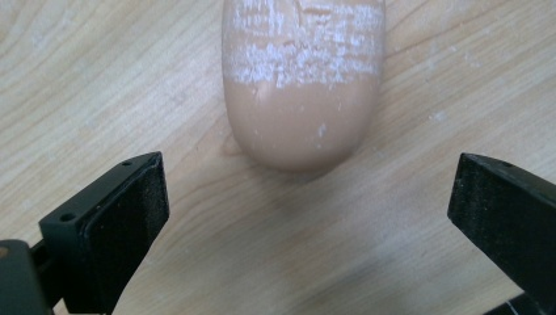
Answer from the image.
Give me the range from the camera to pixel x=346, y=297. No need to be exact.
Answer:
13 cm
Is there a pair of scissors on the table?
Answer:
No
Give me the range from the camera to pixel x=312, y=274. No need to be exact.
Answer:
13 cm
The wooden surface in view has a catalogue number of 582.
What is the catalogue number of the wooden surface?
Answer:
582
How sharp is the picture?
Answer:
The picture is somewhat soft and grainy, with little fine detail.
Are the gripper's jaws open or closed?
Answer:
Open
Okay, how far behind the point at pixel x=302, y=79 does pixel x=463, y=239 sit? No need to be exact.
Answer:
3 cm
